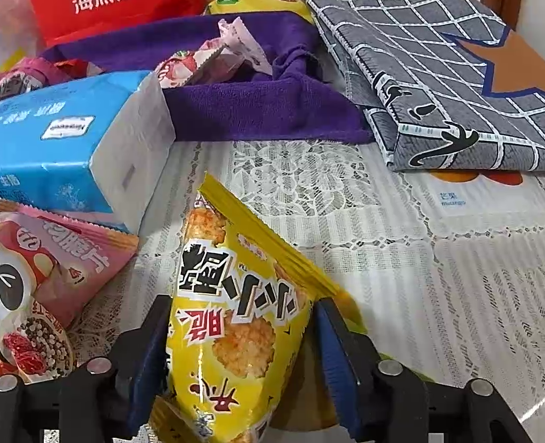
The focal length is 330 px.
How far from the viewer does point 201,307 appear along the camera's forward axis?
83 mm

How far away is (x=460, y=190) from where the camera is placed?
0.169 m

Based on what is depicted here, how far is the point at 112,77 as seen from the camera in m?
0.153

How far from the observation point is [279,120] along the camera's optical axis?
193 millimetres

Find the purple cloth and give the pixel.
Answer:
(253,105)

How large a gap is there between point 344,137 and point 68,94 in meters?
0.165

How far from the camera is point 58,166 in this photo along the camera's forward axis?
0.370 ft

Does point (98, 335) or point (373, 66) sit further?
point (373, 66)

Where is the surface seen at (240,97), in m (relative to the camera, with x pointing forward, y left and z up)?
(0.183, 0.018, 0.073)

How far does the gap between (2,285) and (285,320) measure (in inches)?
3.74

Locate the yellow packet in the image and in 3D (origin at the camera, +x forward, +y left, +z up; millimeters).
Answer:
[238, 331], at (83, 9, -29)

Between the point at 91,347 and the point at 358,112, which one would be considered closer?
the point at 91,347

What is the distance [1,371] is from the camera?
0.239ft

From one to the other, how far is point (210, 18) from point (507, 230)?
0.351m

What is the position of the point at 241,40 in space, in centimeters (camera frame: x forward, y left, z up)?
(21.6, 2.1, 13.5)

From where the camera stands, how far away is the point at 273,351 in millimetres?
86

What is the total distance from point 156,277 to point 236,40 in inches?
7.31

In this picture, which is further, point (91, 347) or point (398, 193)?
point (398, 193)

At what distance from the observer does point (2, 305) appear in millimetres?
77
